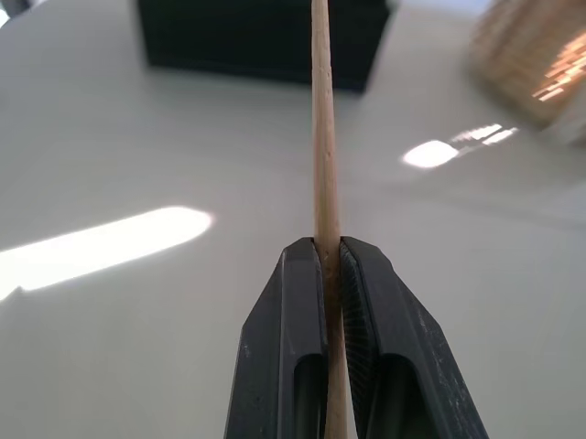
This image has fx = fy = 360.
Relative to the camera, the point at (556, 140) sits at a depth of 32 centimeters.
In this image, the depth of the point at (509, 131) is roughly 32 centimeters.
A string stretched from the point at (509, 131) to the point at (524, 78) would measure 6 centimeters.
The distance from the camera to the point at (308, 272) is 7 centimeters.
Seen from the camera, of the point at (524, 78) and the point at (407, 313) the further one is the point at (524, 78).
